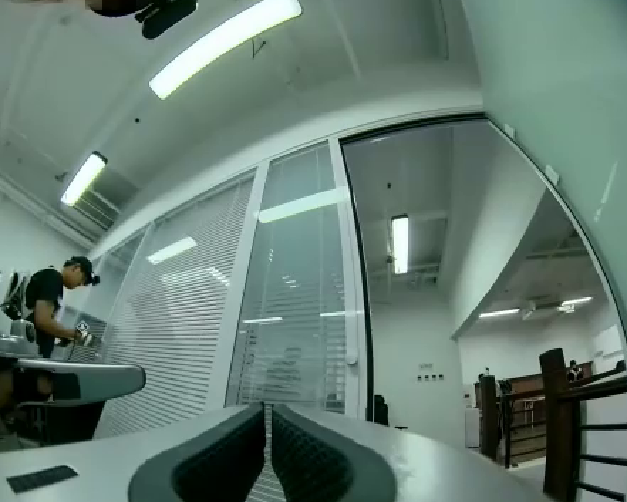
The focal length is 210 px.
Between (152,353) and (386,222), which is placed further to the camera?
(386,222)

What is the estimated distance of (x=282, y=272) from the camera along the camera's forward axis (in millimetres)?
786

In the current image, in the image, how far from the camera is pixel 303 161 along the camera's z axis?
46.91 inches

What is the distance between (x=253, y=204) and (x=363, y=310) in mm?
792

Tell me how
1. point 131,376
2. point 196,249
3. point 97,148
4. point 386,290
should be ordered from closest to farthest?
1. point 131,376
2. point 196,249
3. point 97,148
4. point 386,290

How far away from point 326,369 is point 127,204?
12.386 ft

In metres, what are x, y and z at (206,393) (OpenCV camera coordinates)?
(-0.349, 0.476, 0.551)

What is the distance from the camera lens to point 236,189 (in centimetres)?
130.4

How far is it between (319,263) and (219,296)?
430 millimetres

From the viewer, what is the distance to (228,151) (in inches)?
69.02

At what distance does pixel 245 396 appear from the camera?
1.755 feet

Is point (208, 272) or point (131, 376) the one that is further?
point (208, 272)

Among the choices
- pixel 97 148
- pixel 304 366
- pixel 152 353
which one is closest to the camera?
pixel 304 366

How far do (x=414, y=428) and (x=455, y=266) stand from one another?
270.4 cm

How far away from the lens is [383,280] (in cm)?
450.3

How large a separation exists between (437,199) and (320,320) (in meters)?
3.177

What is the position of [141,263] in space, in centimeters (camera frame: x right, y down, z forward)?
(-126.1, 4.1, 126.5)

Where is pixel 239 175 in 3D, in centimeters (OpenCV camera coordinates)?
(-47.4, -52.1, 137.5)

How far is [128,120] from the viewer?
1.919 m

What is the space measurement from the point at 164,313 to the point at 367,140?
1450 mm

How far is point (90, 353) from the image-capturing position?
89.0 cm

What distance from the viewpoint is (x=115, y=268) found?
4.842ft

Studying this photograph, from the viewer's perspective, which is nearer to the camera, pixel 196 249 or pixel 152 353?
pixel 152 353
